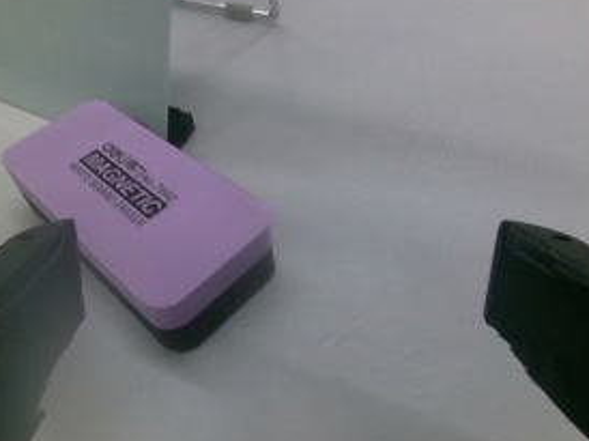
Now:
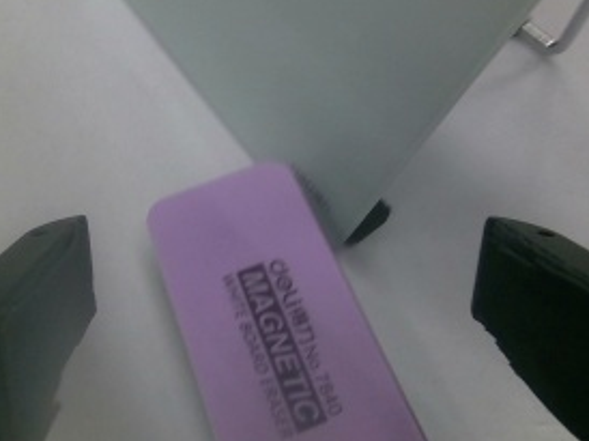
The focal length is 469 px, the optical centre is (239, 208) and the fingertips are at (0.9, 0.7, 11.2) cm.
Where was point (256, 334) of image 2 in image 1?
[103, 183]
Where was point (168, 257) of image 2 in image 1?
[24, 170]
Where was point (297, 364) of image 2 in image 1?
[137, 187]
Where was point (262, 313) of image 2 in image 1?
[104, 172]
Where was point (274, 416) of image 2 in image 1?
[128, 218]
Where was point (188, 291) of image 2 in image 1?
[43, 183]
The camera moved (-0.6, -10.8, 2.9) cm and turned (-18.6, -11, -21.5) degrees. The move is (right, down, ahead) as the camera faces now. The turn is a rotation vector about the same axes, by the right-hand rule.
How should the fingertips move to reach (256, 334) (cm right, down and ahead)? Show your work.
Match in image 1: (103, 183)
Lens distortion: small
Corrected for the turn = (103, 183) rotated by (18.6, 11, 21.5) degrees = (237, -7)
Parallax in y = -7 - 334 = -341 px
Pixels from centre = -7 - 208 = -215 px
Depth = (focal length * move down - pixels from centre * move ahead) / parallax = (469 * (-10.8) - (-215) * 2.9) / (-341) = (-5065.2 - (-623.5)) / (-341) = -4441.7 / (-341) = 13.0 cm
Right of the camera = (x - centre x) * depth / focal length = (256 - 239) * 13.0 / 469 = 0.5 cm
Down from the camera = (y - centre y) * depth / focal length = (334 - 208) * 13.0 / 469 = 3.5 cm
Offset = (right, down, depth) - fingertips = (0.5, 3.5, 13.0) - (0.9, 0.7, 11.2) = (-0.4, 2.8, 1.8) cm
Between the fingers? no
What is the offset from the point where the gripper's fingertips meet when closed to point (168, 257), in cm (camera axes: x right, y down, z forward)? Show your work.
Match in image 1: (24, 170)
Lens distortion: small
Corrected for the turn = (24, 170) rotated by (18.6, 11, 21.5) degrees = (166, -48)
Parallax in y = -48 - 257 = -305 px
Pixels from centre = -48 - 208 = -256 px
Depth = (focal length * move down - pixels from centre * move ahead) / parallax = (469 * (-10.8) - (-256) * 2.9) / (-305) = (-5065.2 - (-742.4)) / (-305) = -4322.8 / (-305) = 14.2 cm
Right of the camera = (x - centre x) * depth / focal length = (168 - 239) * 14.2 / 469 = -2.1 cm
Down from the camera = (y - centre y) * depth / focal length = (257 - 208) * 14.2 / 469 = 1.5 cm
Offset = (right, down, depth) - fingertips = (-2.1, 1.5, 14.2) - (0.9, 0.7, 11.2) = (-3.0, 0.8, 3.0) cm
Between the fingers? no
